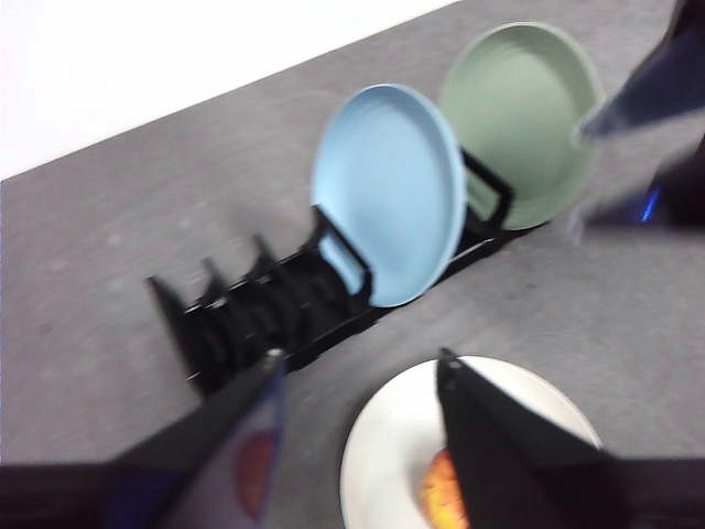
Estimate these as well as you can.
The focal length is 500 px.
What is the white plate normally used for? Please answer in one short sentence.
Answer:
It is normally used for serving food.
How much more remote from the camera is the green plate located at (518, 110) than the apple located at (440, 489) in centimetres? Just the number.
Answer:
18.0
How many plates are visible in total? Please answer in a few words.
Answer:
Three plates
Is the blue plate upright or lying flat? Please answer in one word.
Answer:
Upright
